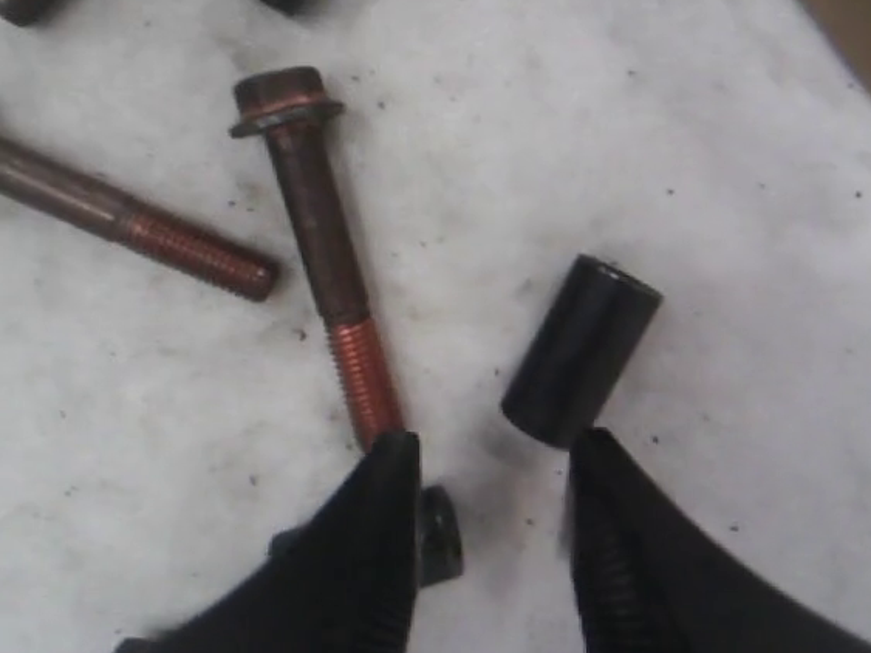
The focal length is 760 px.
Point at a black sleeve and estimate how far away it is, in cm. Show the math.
Location: (580, 353)
Opposite edges: (532, 437), (623, 272)
Size in the image = sqrt((623 - 532)^2 + (437 - 272)^2) = 188 px
Real size: about 3.4 cm
Distance = focal length * real size / size in the image = 760 * 3.4 / 188 = 13.7 cm
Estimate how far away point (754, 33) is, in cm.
14.4
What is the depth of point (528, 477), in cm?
15.3
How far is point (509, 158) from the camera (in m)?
0.146
